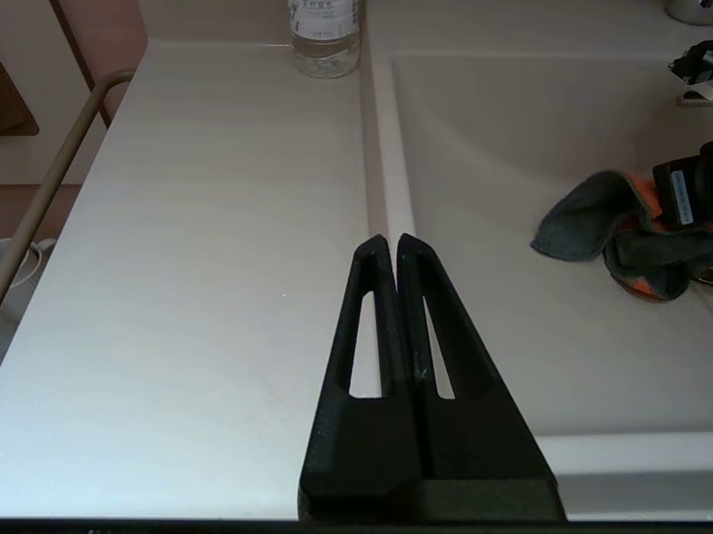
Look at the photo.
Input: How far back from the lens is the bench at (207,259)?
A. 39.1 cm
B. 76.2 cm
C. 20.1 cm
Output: A
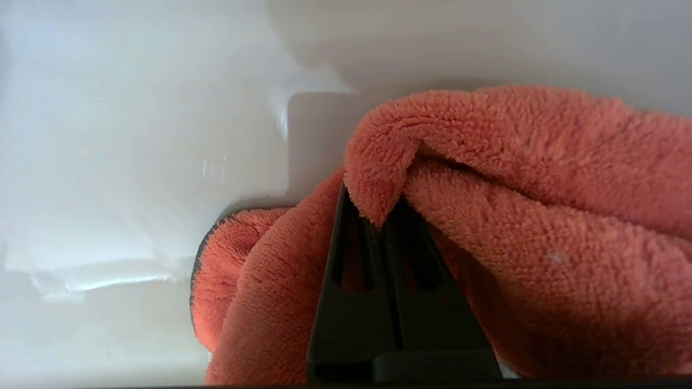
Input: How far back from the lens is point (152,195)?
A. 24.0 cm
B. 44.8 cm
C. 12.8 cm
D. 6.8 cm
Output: C
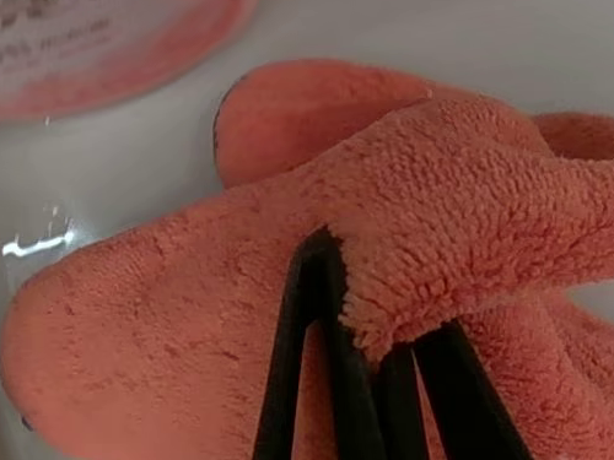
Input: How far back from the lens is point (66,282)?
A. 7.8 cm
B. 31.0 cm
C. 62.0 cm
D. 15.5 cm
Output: D
